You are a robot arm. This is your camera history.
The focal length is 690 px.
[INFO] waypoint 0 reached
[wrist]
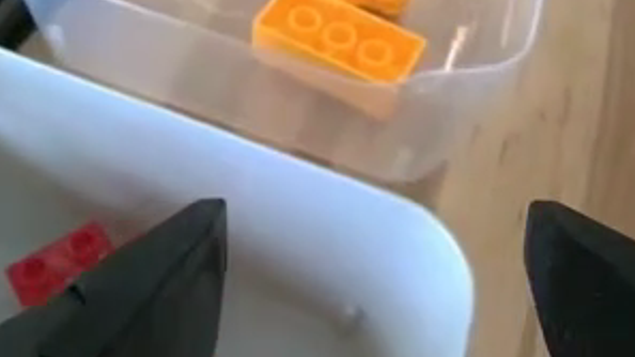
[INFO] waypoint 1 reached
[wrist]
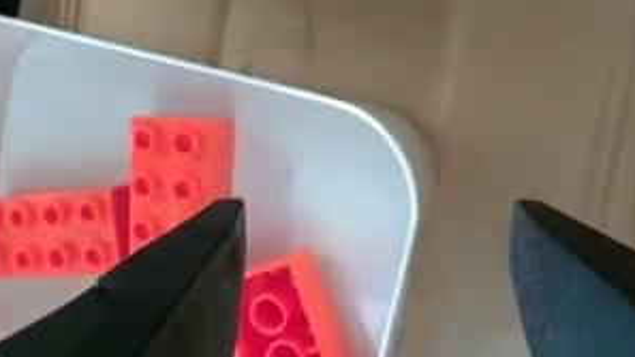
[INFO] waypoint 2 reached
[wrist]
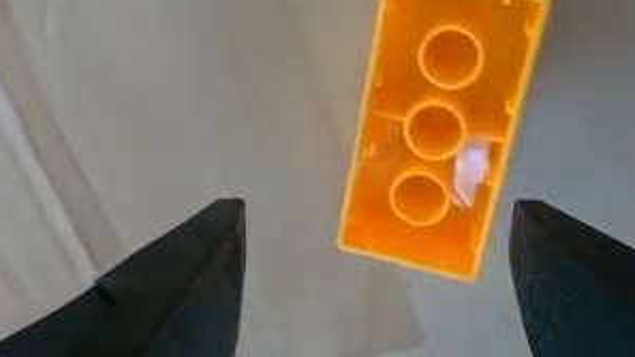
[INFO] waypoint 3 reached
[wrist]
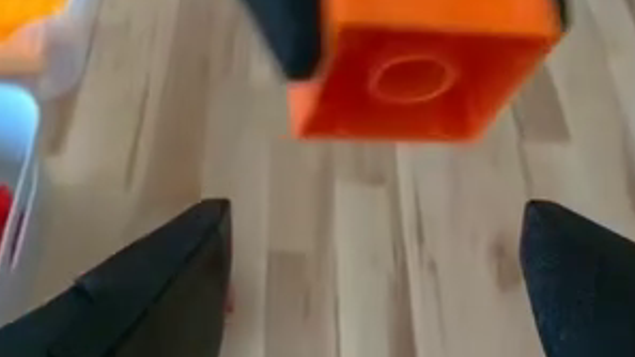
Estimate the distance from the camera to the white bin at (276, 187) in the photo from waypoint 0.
18.5cm
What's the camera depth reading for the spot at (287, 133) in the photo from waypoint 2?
17.9cm
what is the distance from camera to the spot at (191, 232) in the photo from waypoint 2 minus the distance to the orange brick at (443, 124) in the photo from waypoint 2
-4.9cm
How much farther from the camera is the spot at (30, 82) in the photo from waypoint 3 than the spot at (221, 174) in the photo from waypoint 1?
22.1cm
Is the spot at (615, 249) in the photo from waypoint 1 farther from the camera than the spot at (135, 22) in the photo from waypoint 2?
Nope
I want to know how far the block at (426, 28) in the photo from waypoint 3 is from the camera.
9.4cm
